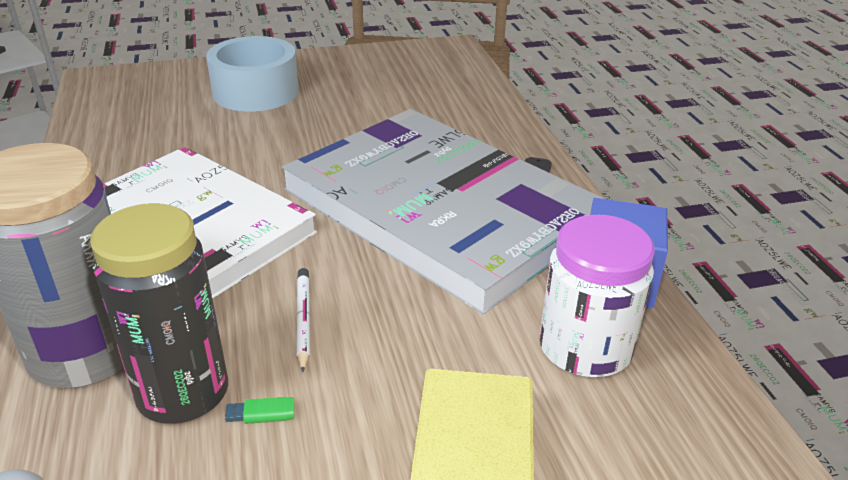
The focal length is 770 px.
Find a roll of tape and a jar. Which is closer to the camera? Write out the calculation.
Roll of tape: pixel (254, 80), depth ≈ 82.7 cm
Jar: pixel (161, 310), depth ≈ 43.4 cm
Depths: 43.4 < 82.7
Closer: jar
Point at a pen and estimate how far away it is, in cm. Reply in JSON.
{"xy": [303, 317], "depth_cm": 56.5}
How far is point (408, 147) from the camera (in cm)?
73.9
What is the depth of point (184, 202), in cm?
66.7
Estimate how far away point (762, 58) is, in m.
3.156
